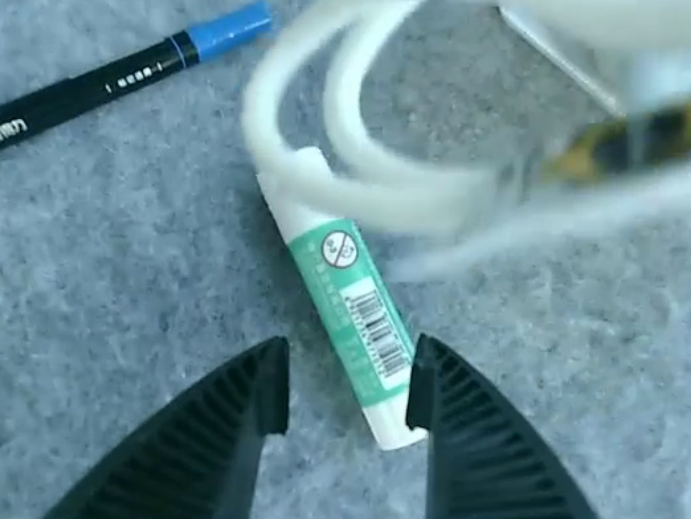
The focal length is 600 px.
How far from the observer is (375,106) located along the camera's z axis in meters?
0.185

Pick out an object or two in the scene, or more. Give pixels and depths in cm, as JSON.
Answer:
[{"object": "green-and-white glue stick", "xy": [346, 294], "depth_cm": 15.4}]

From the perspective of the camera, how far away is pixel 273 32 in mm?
181

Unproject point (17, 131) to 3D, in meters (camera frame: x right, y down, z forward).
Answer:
(-0.084, -0.033, 0.151)

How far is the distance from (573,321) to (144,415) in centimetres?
12.6

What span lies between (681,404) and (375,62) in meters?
0.141

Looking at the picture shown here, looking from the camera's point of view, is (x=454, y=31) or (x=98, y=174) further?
(x=454, y=31)

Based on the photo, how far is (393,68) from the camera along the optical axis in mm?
188

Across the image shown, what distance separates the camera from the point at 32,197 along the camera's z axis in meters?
0.156

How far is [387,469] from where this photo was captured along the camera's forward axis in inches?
6.38

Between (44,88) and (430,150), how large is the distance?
11.1cm

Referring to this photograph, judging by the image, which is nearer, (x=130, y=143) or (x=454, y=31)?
(x=130, y=143)

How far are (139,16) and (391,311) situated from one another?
11.2cm

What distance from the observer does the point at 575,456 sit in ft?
0.572

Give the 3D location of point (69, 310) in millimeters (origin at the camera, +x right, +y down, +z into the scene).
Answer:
(-71, 13, 153)

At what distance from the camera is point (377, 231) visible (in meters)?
0.176

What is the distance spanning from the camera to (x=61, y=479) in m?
0.145

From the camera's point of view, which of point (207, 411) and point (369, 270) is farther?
point (369, 270)
